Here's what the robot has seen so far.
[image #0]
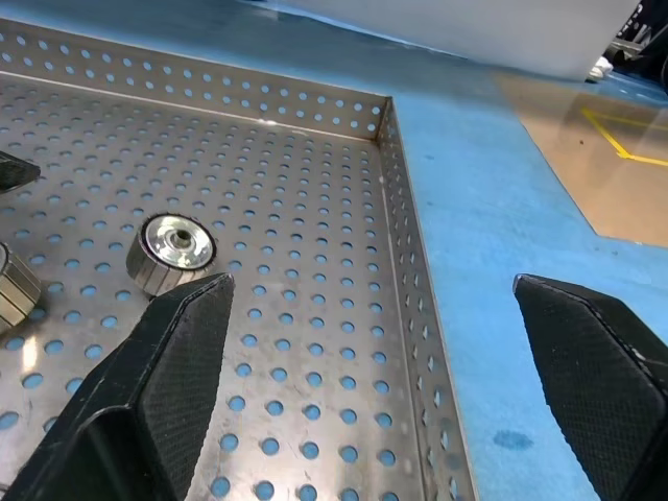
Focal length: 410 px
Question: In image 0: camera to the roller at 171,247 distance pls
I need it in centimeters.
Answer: 17.6 centimetres.

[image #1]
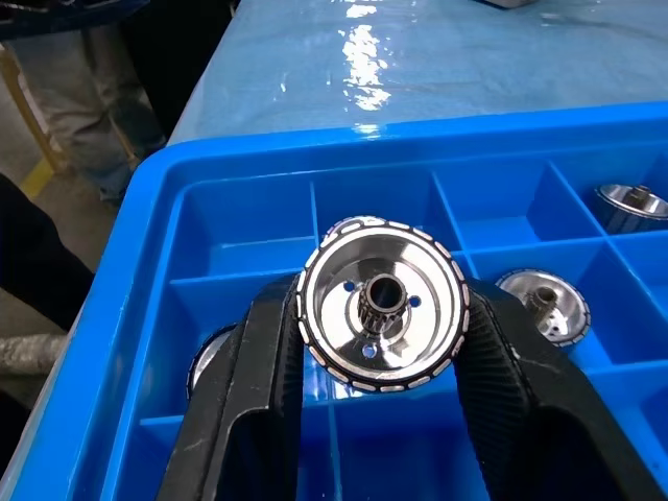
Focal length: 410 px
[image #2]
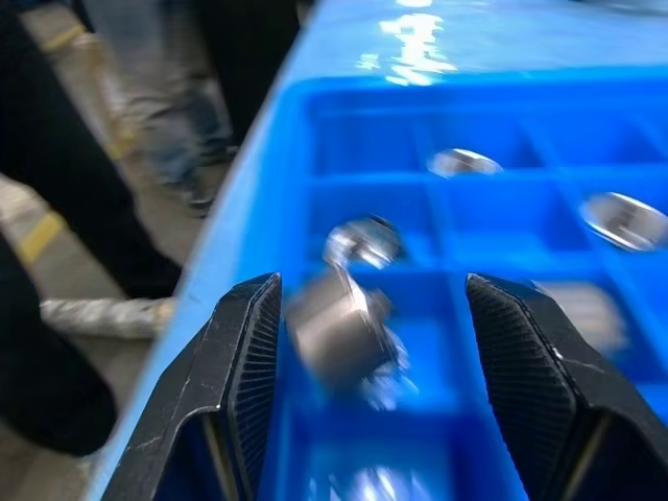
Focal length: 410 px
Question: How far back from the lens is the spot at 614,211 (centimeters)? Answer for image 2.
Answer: 17.1 centimetres.

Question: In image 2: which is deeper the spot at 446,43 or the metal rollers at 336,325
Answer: The spot at 446,43.

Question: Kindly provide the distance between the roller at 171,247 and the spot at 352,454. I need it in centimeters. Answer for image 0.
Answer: 11.0 centimetres.

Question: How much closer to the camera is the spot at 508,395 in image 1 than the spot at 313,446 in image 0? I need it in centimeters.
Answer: 8.6 centimetres.

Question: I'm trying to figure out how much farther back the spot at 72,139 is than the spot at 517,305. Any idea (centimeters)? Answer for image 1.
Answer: 88.4 centimetres.

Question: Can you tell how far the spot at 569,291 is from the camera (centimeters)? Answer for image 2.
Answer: 14.1 centimetres.

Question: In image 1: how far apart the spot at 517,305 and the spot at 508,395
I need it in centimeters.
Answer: 2.1 centimetres.

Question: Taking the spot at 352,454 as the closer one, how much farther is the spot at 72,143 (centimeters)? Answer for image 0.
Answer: 11.1 centimetres.

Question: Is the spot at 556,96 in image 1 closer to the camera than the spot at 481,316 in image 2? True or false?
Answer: False.

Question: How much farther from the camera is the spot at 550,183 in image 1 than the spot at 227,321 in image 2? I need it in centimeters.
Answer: 10.6 centimetres.

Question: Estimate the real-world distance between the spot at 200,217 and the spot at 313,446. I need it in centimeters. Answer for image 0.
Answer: 14.0 centimetres.

